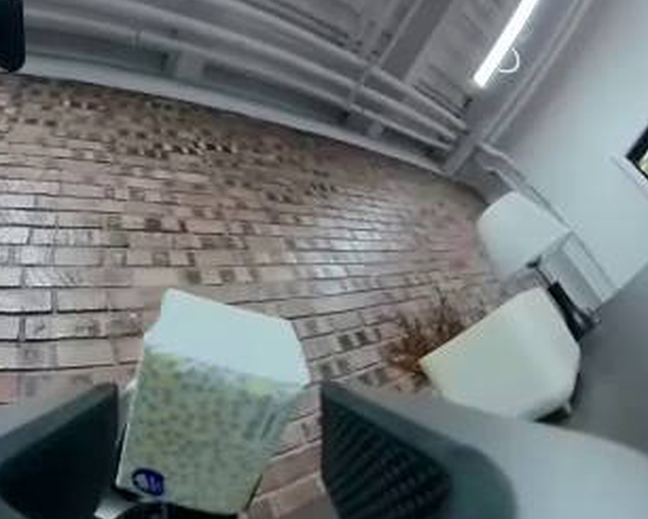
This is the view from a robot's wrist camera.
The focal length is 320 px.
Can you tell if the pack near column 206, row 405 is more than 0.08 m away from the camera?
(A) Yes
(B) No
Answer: (A) Yes
